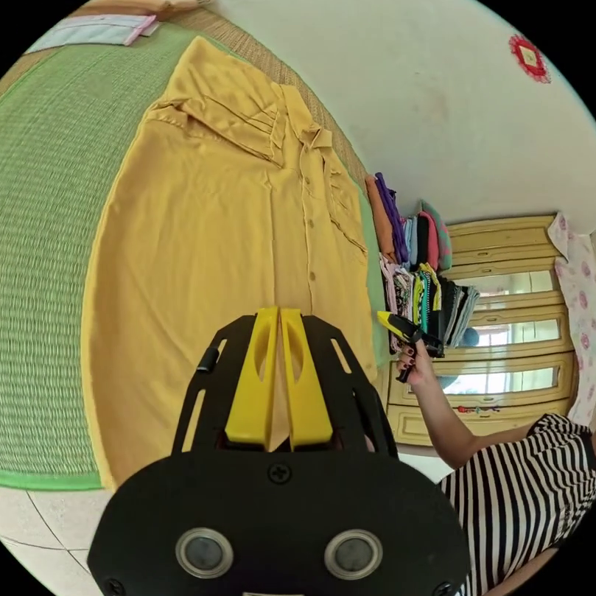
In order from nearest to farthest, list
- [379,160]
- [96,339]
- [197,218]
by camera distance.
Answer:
[96,339] → [197,218] → [379,160]

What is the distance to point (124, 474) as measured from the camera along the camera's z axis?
0.094m

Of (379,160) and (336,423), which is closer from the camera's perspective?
(336,423)

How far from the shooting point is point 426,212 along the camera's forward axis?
1.303 meters

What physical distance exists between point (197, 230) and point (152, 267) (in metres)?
0.071

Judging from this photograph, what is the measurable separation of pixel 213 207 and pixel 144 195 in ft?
0.289

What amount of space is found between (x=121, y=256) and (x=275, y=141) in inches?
14.60

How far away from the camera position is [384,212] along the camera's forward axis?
96.1 cm

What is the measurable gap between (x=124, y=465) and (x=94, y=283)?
15.9 cm

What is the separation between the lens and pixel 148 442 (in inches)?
4.86

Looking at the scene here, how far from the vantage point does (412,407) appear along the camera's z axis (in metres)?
1.579

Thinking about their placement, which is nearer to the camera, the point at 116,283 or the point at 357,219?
the point at 116,283

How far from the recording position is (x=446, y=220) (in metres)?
1.569

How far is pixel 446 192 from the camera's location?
121.2 cm

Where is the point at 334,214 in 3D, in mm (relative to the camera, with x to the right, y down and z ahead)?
(98, -224, 528)

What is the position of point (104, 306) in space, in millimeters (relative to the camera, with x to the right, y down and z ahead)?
(-155, 3, 121)

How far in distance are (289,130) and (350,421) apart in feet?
1.852

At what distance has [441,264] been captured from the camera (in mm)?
1262

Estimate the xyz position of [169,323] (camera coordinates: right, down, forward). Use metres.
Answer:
(-0.122, 0.022, 0.172)

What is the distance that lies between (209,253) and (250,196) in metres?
0.125

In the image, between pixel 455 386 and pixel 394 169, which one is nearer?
pixel 394 169

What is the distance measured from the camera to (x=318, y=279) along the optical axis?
41.7cm

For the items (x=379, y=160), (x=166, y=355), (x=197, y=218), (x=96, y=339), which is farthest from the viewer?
(x=379, y=160)
